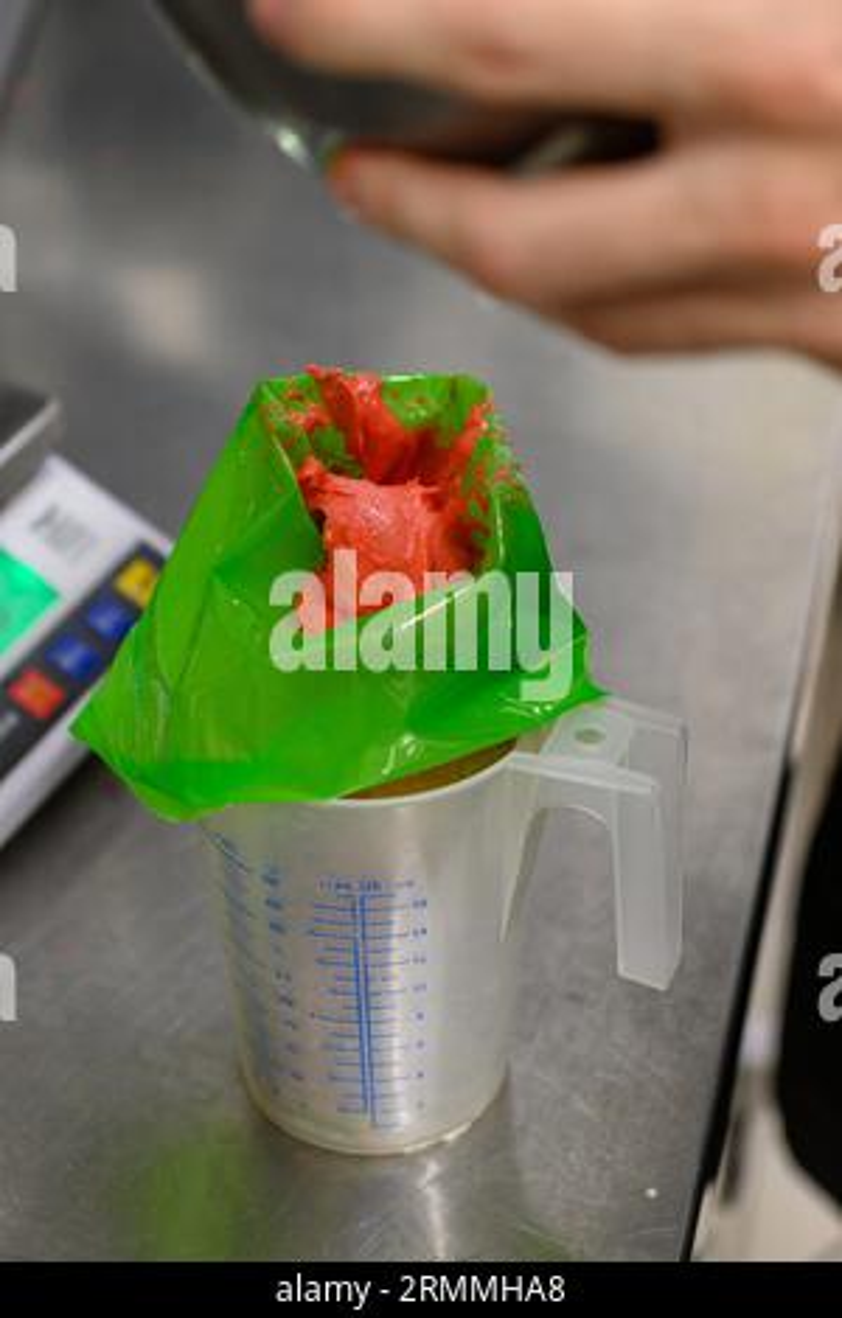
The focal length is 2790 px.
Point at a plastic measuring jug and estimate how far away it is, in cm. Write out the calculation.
Position in the image: (428, 926)
Opposite edges: (242, 1061), (680, 741)
Span in the image = sqrt((680 - 242)**2 + (1061 - 741)**2) = 542 px
True span ~ 20.4 cm
Distance = focal length * true span / span in the image = 2790 * 20.4 / 542 = 105.0 cm
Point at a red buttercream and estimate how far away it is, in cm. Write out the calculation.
Position in the image: (385, 494)
Opposite edges: (371, 377), (399, 595)
Span in the image = sqrt((399 - 371)**2 + (595 - 377)**2) = 220 px
True span ~ 8.2 cm
Distance = focal length * true span / span in the image = 2790 * 8.2 / 220 = 104.0 cm
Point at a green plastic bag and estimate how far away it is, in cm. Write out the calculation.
Position in the image: (326, 705)
Opposite edges: (96, 750), (534, 520)
Span in the image = sqrt((534 - 96)**2 + (750 - 520)**2) = 495 px
True span ~ 17.8 cm
Distance = focal length * true span / span in the image = 2790 * 17.8 / 495 = 100.3 cm
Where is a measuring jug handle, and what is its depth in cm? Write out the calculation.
Position in the image: (632, 814)
Opposite edges: (596, 702), (669, 982)
Span in the image = sqrt((669 - 596)**2 + (982 - 702)**2) = 289 px
True span ~ 10.9 cm
Distance = focal length * true span / span in the image = 2790 * 10.9 / 289 = 105.2 cm
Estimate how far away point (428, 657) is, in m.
0.980
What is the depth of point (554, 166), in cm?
95.5
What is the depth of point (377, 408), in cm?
106.9
